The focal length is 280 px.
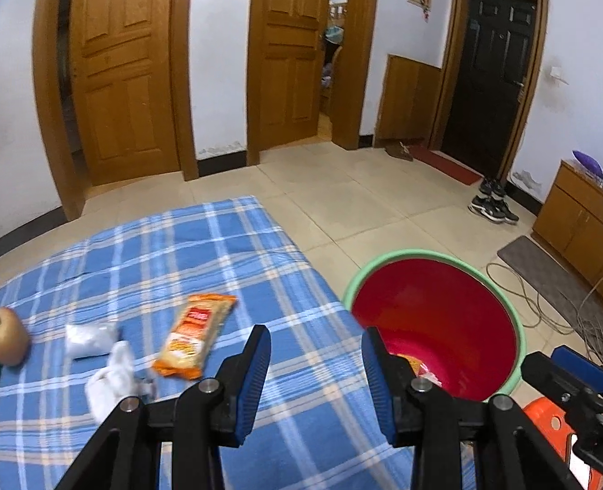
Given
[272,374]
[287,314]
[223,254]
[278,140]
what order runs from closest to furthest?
[272,374] < [287,314] < [223,254] < [278,140]

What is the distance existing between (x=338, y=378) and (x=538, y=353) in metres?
0.165

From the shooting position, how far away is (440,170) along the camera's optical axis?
2.112 m

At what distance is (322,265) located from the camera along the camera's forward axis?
3.753 ft

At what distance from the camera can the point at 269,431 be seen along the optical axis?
0.182m

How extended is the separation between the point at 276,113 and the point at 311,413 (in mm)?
2225

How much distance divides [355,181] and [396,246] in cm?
66.5

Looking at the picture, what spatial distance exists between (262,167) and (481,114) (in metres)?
2.051

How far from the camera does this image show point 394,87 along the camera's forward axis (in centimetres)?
200.5

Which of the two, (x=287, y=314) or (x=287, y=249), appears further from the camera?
(x=287, y=249)

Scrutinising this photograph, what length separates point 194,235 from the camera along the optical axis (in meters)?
0.368

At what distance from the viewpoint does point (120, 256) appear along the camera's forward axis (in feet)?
1.070

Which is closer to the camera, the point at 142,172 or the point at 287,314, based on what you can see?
the point at 287,314

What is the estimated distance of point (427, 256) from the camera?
1.216 feet

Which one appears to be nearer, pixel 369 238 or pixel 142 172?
pixel 369 238

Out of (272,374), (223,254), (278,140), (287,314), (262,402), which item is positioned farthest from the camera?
(278,140)

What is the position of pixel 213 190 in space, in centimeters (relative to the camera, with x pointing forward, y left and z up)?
(161.6, 53.9, 33.1)

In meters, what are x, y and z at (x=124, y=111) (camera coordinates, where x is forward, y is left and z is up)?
(1.453, 1.220, 0.923)

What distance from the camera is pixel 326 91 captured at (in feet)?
9.230

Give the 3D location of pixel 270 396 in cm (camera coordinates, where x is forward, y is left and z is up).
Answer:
(20.7, 2.7, -12.6)

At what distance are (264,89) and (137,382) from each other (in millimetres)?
2096

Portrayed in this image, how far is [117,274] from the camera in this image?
303 millimetres

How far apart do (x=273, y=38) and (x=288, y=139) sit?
0.910m
